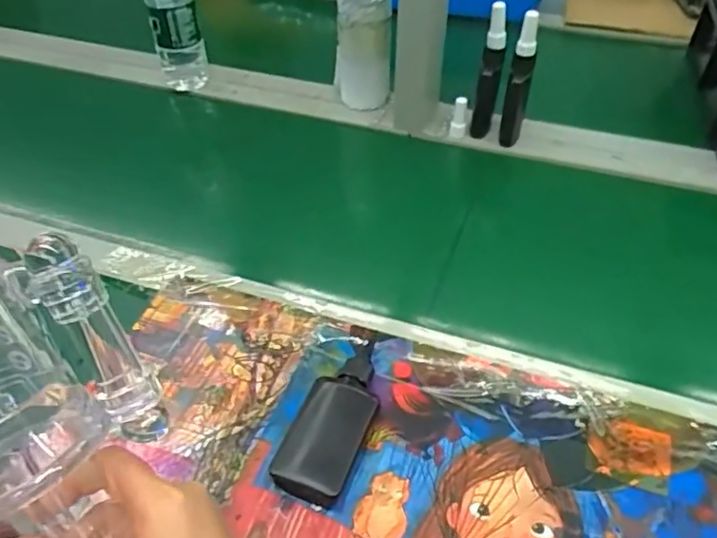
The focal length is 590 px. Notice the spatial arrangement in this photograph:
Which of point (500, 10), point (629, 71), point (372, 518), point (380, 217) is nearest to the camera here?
point (372, 518)

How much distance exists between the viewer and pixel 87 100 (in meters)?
0.918

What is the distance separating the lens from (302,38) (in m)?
1.130

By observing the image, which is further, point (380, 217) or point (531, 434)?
point (380, 217)

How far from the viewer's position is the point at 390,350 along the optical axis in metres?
0.505

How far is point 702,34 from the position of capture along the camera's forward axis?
0.863 metres

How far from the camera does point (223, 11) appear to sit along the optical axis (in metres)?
1.131

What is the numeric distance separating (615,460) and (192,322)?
14.40 inches

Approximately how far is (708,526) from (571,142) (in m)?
0.464

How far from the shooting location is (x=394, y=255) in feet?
2.995

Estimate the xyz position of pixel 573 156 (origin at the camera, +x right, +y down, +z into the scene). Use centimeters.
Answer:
(26.3, -13.8, 71.6)

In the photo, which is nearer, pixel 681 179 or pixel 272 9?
pixel 681 179

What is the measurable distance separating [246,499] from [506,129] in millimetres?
529

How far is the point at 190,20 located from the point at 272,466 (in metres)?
0.601

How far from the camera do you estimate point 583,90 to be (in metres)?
1.064

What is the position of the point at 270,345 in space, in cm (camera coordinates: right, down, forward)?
(-7.7, 6.7, 51.1)

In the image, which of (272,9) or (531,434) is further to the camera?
(272,9)

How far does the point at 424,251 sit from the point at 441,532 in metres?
0.527

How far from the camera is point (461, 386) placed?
18.94 inches

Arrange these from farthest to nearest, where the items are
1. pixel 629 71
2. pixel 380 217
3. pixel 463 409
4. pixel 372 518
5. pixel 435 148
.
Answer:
1. pixel 629 71
2. pixel 380 217
3. pixel 435 148
4. pixel 463 409
5. pixel 372 518

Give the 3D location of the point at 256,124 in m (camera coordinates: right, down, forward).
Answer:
(-0.144, -0.204, 0.826)

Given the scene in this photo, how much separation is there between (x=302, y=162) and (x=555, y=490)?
0.589 m

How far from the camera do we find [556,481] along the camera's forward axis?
423 mm
